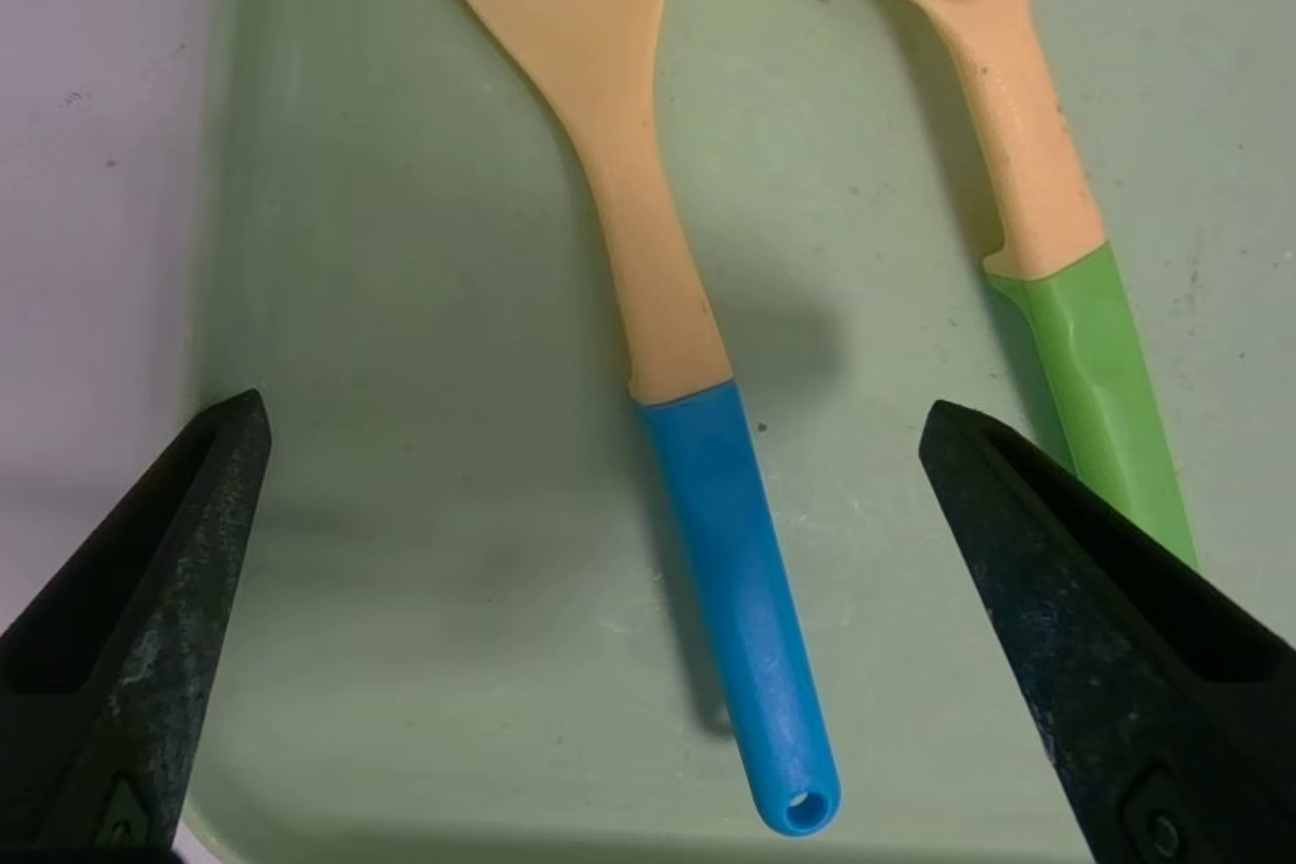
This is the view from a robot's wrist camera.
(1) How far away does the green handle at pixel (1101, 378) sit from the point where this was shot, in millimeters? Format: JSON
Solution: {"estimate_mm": 137}
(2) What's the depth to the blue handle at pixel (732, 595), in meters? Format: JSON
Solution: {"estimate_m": 0.133}
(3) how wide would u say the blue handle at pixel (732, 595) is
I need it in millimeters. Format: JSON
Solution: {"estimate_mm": 14}
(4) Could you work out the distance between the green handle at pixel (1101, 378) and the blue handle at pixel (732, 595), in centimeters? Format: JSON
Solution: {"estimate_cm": 6.8}
